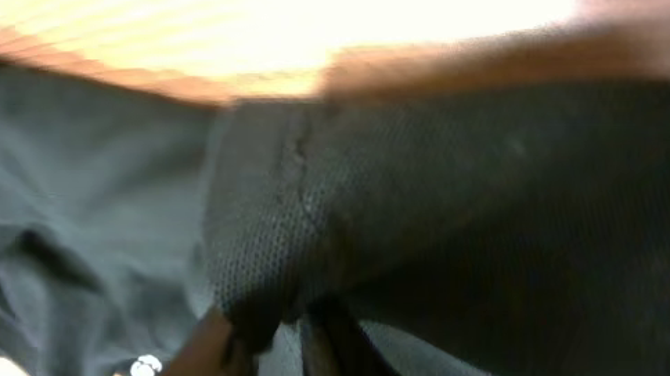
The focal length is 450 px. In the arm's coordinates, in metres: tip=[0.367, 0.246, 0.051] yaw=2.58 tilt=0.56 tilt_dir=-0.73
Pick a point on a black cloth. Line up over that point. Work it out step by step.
Black cloth: pixel (467, 235)
Where the gripper would land: (375, 188)
Offset right in the image ≈ 0.031 m
Offset up in the image ≈ 0.005 m (measured parallel to the ground, though from here the point appears below the landing spot)
Image right, in the arm's axes = (cos(yaw), sin(yaw)) = (cos(2.58), sin(2.58)) = (-0.846, 0.533)
Image up, in the arm's axes = (-sin(yaw), cos(yaw)) = (-0.533, -0.846)
Move = offset right × image right + offset up × image up = 0.031 × (-0.846, 0.533) + 0.005 × (-0.533, -0.846) = (-0.029, 0.012) m
Goal = tip + move = (0.367, 0.246) + (-0.029, 0.012) = (0.338, 0.258) m
Length of the move = √((-0.029)² + 0.012²) = 0.031 m
Lined up to begin with (within 0.02 m)? 0.031 ≥ 0.02, so no
